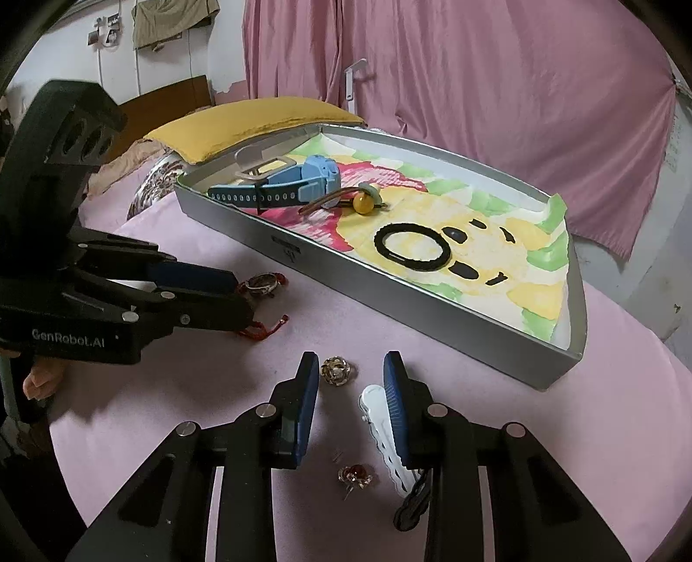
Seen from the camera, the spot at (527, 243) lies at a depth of 21.3 centimeters.
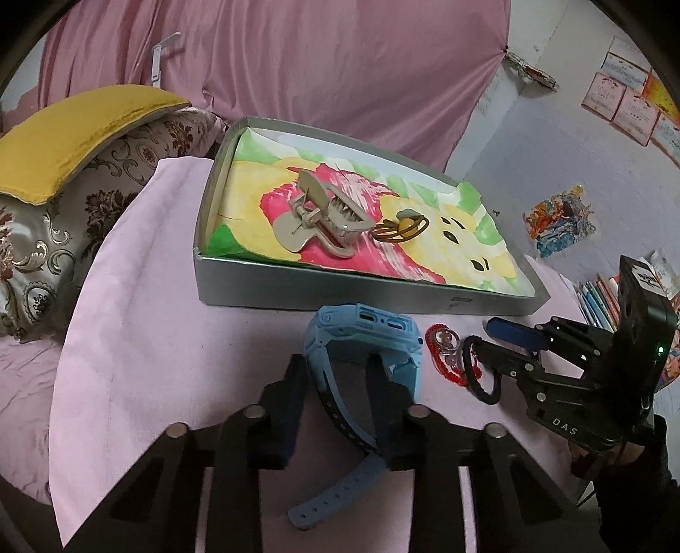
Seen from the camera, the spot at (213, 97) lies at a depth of 84.9 centimeters.
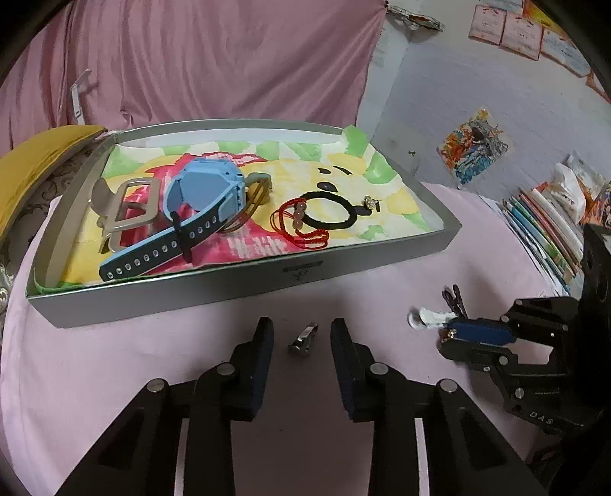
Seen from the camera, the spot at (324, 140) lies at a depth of 32.6 centimeters.
